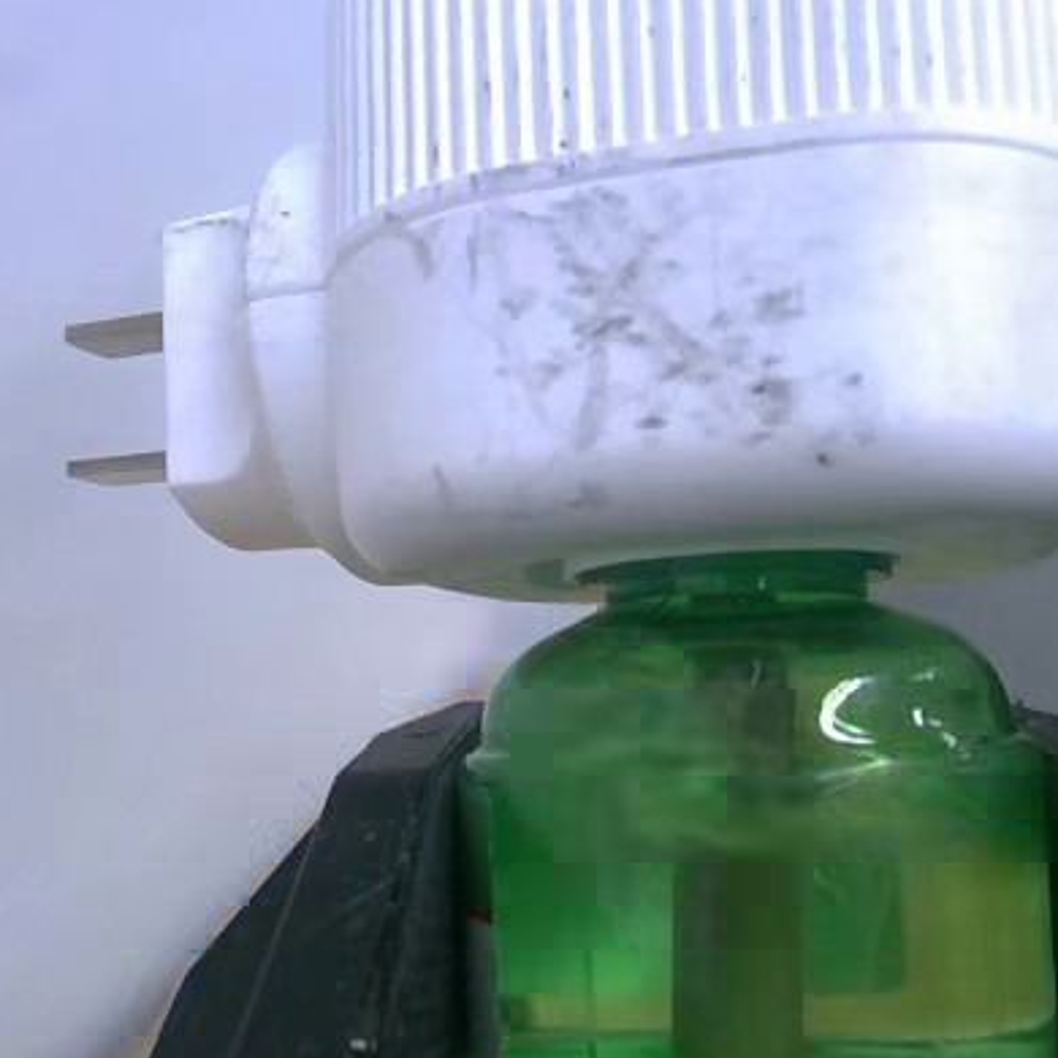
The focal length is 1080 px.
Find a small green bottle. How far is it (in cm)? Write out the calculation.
Location: (758, 788)
Edge pixels: (472, 876), (1044, 865)
Apparent span = √((1044 − 472)² + (876 − 865)²) = 572 px
True span ≈ 3.9 cm
Depth = focal length × true span ÷ apparent span = 1080 × 3.9 ÷ 572 = 7.4 cm
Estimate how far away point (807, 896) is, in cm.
6.8
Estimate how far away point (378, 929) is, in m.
0.063
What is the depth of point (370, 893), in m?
0.066
